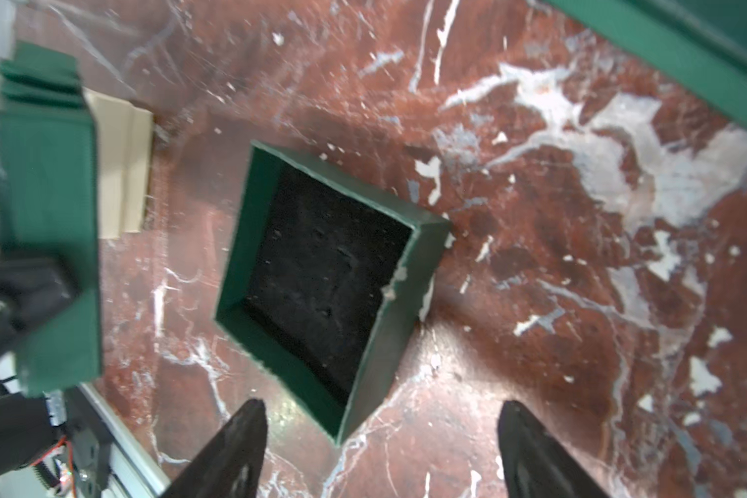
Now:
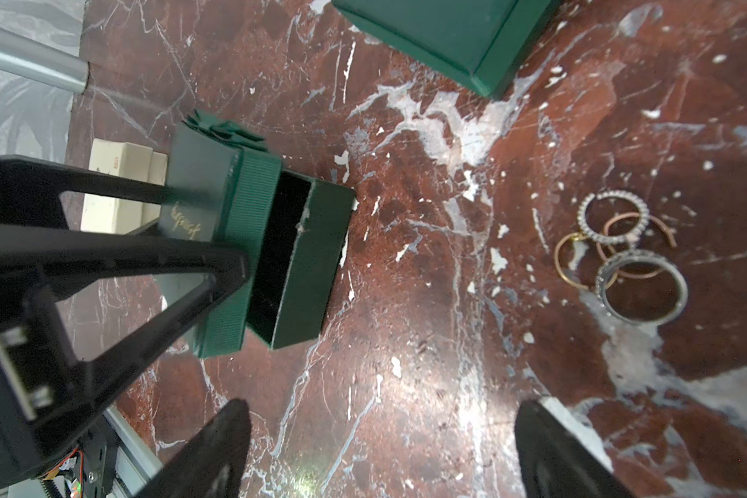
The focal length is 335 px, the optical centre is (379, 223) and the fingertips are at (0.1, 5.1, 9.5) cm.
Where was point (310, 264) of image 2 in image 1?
[392, 329]
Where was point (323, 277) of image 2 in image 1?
[399, 338]
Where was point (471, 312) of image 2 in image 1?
[641, 435]
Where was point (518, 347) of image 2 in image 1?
out of view
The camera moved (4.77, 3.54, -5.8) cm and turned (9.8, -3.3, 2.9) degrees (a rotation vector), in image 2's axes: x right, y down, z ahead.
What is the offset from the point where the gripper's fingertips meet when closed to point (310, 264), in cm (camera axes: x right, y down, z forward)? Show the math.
Same point in image 1: (392, 329)
Lens distortion: small
Corrected for the turn = (392, 329) rotated by (-9.8, 3.3, -2.9) degrees = (420, 396)
Parallax in y = 396 - 264 = 132 px
Pixels from centre = 396 - 223 = 173 px
Depth = (focal length · move down - pixels from centre · move ahead) / parallax = (335 · 3.54 - 173 · (-5.8)) / 132 = (1185.9 - (-1003.4)) / 132 = 2189.3 / 132 = 16.6 cm
Right of the camera = (x - centre x) · depth / focal length = (310 - 379) · 16.6 / 335 = -3.4 cm
Down from the camera = (y - centre y) · depth / focal length = (264 - 223) · 16.6 / 335 = 2.0 cm
Offset = (right, down, depth) - fingertips = (-3.4, 2.0, 16.6) - (0.1, 5.1, 9.5) = (-3.5, -3.1, 7.1) cm
Between the fingers? no
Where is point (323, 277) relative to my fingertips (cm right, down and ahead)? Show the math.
Same point in image 1: (399, 338)
Lens distortion: small
Corrected for the turn = (399, 338) rotated by (-9.8, 3.3, -2.9) degrees = (429, 406)
Parallax in y = 406 - 277 = 129 px
Pixels from centre = 406 - 223 = 183 px
Depth = (focal length · move down - pixels from centre · move ahead) / parallax = (335 · 3.54 - 183 · (-5.8)) / 129 = (1185.9 - (-1061.4)) / 129 = 2247.3 / 129 = 17.4 cm
Right of the camera ≈ -2.9 cm
Down from the camera ≈ 2.6 cm
Offset = (right, down, depth) - fingertips = (-2.9, 2.6, 17.4) - (0.1, 5.1, 9.5) = (-3.0, -2.5, 7.9) cm
Between the fingers? no
